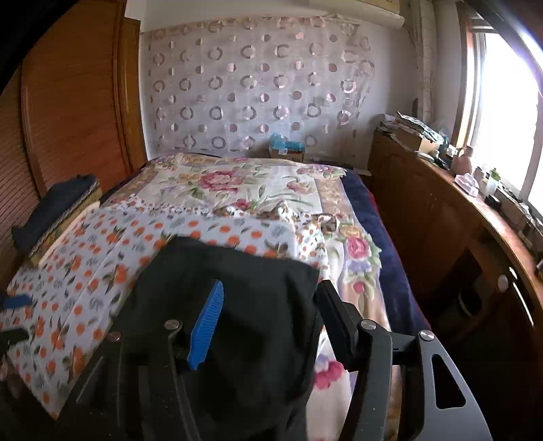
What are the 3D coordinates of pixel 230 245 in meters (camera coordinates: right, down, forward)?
(-0.071, 0.026, 0.361)

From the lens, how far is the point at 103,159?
3.089 ft

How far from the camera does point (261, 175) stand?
1243mm

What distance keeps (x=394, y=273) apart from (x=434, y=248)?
0.638 metres

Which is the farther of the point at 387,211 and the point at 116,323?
the point at 387,211

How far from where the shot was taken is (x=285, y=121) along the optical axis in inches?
73.65

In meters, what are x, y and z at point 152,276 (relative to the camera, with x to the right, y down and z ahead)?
(-0.184, 0.072, 0.283)

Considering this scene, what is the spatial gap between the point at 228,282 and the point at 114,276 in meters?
0.210

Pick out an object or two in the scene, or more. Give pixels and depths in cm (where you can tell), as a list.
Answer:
- black garment [265, 271]: 30.6 cm
- wooden wardrobe [75, 102]
- floral quilt [238, 183]: 115.4 cm

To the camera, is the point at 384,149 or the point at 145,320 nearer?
the point at 145,320

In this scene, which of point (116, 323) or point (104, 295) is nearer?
point (116, 323)

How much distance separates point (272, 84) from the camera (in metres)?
1.640

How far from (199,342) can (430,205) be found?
1.441 m

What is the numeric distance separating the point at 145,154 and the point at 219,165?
1391 millimetres

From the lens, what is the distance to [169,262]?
1.012 feet

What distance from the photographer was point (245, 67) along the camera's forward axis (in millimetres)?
1528

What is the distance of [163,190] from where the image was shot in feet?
3.534

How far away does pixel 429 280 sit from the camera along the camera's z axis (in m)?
1.000
